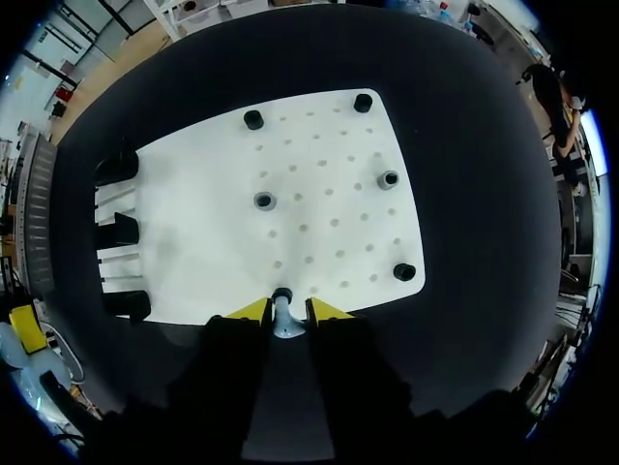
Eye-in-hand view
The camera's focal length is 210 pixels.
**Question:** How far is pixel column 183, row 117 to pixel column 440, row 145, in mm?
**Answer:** 225 mm

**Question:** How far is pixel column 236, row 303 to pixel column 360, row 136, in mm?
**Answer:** 145 mm

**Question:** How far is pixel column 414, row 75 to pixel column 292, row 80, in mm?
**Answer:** 122 mm

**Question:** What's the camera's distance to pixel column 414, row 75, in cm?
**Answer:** 13.4 cm

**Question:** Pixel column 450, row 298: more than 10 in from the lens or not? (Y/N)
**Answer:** N

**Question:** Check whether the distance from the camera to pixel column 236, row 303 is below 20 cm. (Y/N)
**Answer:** Y

